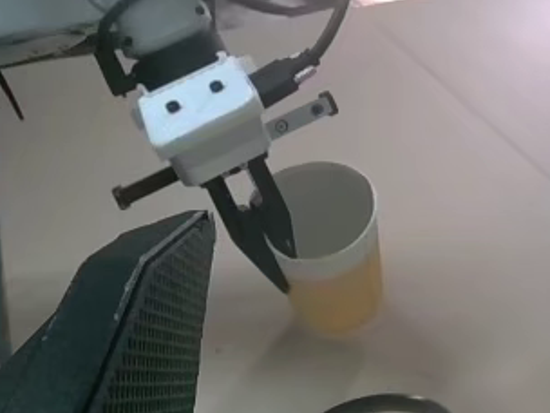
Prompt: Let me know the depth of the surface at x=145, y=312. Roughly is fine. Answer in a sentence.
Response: It's 77 millimetres away.

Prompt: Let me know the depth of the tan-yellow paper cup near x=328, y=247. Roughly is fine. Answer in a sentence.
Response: It's 422 millimetres away.

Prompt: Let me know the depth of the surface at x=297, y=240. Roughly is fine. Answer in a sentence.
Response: It's 424 millimetres away.

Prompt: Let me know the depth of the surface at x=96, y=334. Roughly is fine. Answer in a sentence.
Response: It's 71 millimetres away.

